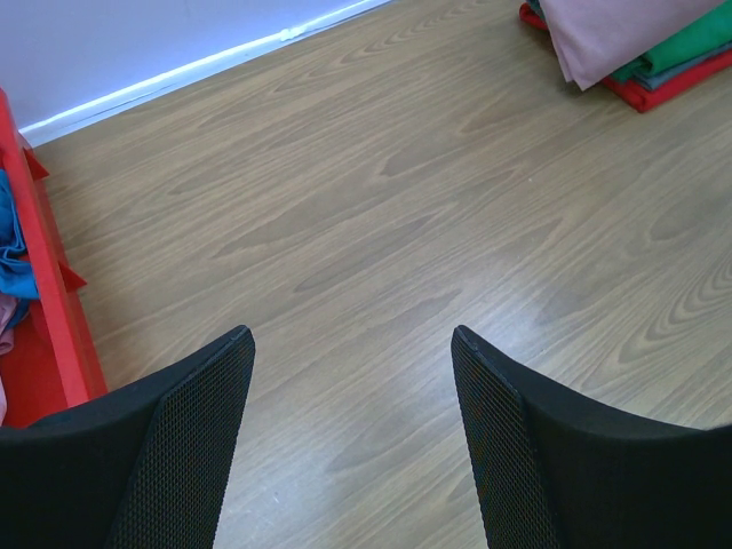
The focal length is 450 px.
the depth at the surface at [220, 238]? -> Approximately 43.6 centimetres.
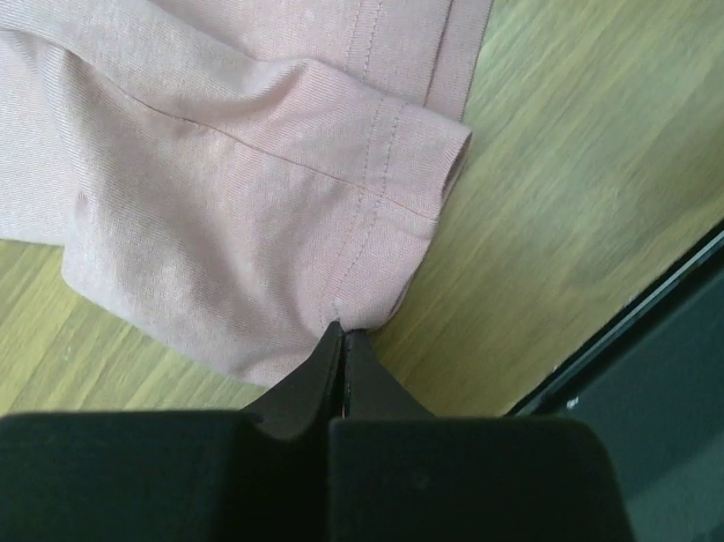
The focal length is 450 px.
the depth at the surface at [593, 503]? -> Approximately 2.9 centimetres.
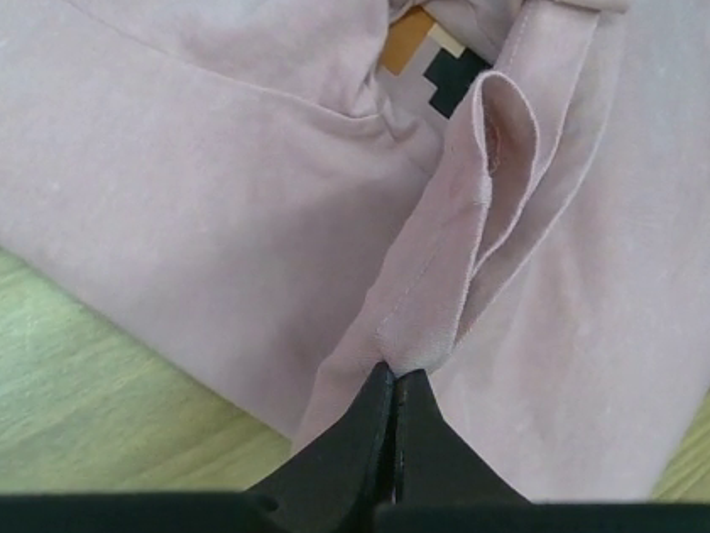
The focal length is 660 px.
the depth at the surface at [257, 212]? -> Approximately 22.4 centimetres.
